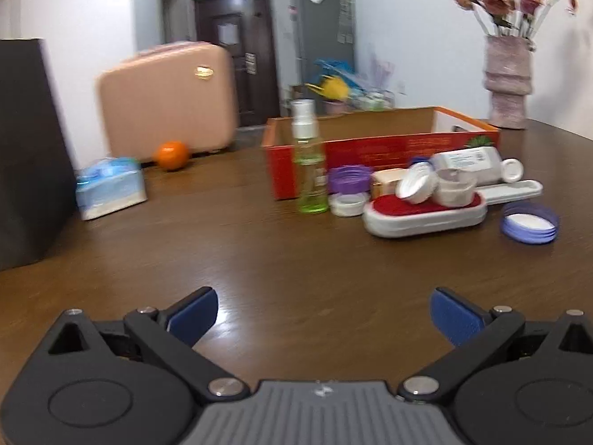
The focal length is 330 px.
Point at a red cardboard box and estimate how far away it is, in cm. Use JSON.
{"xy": [372, 148], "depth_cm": 40.8}
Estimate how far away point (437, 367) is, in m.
0.07
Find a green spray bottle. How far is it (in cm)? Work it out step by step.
Pixel: (311, 168)
Endpoints: (304, 99), (313, 213)
Span in the image = √((313 − 304)² + (213 − 99)²) = 114 px
Physical span ≈ 13.0 cm
Depth = focal length × physical span ÷ span in the image = 330 × 13.0 ÷ 114 = 37.6 cm
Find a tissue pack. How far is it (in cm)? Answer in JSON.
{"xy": [110, 186], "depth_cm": 42.8}
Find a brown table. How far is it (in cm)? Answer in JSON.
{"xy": [260, 249], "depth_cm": 32.4}
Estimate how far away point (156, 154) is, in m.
0.65
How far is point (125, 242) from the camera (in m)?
0.35
